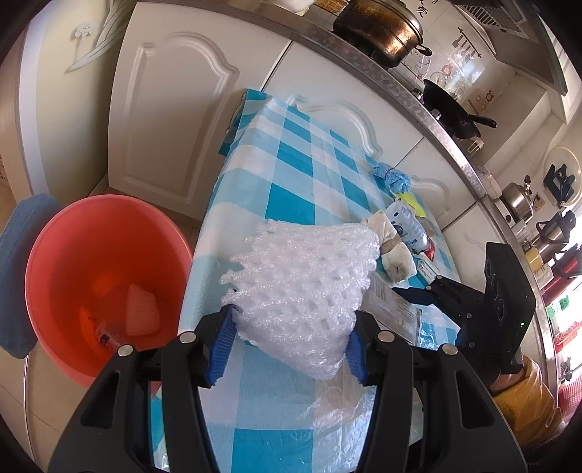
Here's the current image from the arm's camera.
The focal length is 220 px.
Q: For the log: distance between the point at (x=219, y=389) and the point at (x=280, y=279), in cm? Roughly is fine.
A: approximately 8 cm
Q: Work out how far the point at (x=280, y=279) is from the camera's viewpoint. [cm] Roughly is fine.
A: approximately 9 cm
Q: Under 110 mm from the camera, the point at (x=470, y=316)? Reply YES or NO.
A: NO
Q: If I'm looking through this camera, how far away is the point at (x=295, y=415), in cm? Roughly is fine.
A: approximately 11 cm
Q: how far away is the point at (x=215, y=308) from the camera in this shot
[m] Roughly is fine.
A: approximately 0.13 m
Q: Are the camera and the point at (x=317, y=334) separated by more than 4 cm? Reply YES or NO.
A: YES
